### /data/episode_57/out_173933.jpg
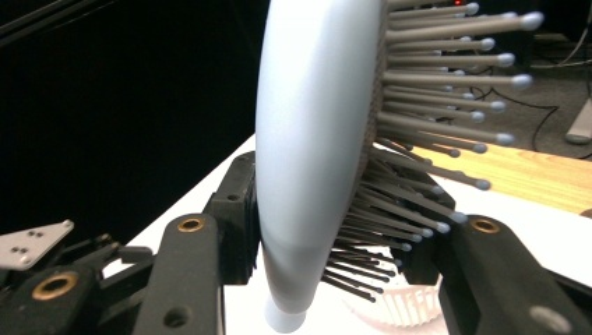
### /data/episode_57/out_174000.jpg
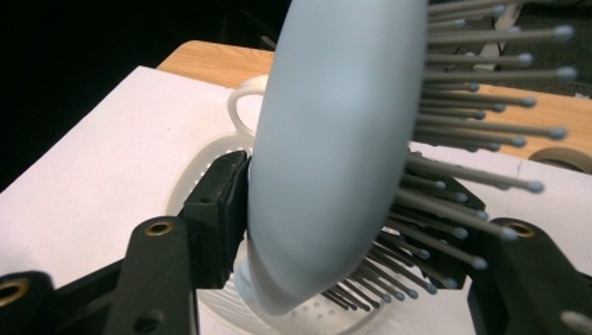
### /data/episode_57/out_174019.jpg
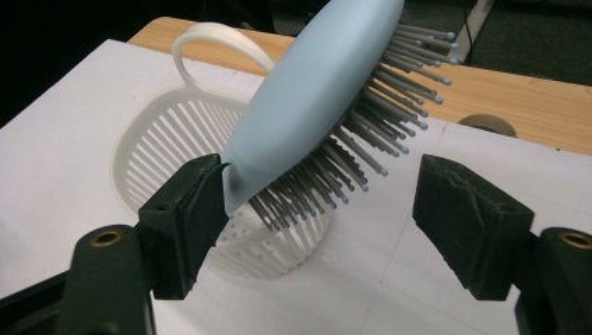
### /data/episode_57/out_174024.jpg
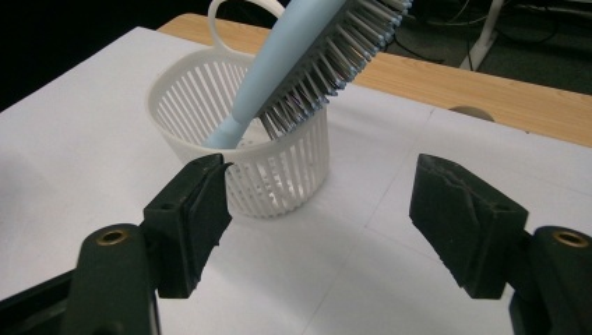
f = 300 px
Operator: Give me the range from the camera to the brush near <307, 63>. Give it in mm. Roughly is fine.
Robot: About 132 millimeters
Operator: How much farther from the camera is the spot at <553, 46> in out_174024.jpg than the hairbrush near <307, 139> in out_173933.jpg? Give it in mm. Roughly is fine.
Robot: 1299 millimeters
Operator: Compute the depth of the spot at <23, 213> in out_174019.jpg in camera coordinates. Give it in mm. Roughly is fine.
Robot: About 307 millimeters
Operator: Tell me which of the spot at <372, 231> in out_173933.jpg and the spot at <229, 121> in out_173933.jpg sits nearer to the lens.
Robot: The spot at <372, 231> in out_173933.jpg
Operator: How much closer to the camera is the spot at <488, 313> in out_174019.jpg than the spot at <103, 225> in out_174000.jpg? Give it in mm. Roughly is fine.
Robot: 124 millimeters
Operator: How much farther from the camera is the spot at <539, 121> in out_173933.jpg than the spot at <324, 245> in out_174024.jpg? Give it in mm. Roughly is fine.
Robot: 1043 millimeters
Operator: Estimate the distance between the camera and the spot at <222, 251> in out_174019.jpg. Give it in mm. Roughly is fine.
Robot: About 148 millimeters
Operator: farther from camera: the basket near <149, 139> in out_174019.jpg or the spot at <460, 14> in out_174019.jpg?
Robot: The spot at <460, 14> in out_174019.jpg
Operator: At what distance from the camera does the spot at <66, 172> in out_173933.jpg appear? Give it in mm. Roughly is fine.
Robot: About 980 millimeters
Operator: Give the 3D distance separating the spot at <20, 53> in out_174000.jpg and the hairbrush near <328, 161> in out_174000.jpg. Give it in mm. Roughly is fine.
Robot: About 1163 millimeters
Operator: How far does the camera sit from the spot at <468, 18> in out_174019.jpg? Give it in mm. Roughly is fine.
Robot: About 1283 millimeters
